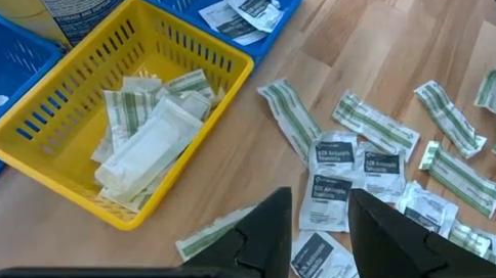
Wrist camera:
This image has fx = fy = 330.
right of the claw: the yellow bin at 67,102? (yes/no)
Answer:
No
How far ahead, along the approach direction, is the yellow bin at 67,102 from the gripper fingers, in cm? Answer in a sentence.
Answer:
Depth-wise, along the approach, the yellow bin at 67,102 lies in front of the fingers by 15 centimetres.
